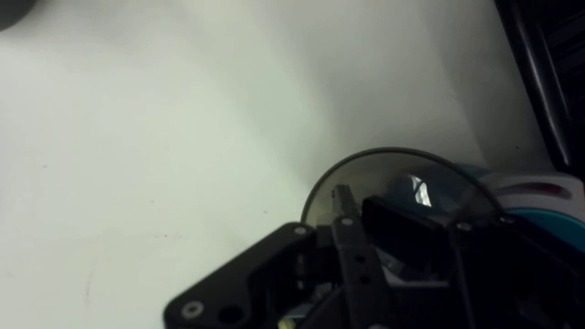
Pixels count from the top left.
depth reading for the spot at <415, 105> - 8.3 in
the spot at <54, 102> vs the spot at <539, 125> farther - The spot at <54, 102>
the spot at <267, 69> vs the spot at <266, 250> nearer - The spot at <266, 250>
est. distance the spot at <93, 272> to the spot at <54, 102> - 5.5 in
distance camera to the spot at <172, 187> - 9.5 in
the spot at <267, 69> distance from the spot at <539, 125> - 6.4 in
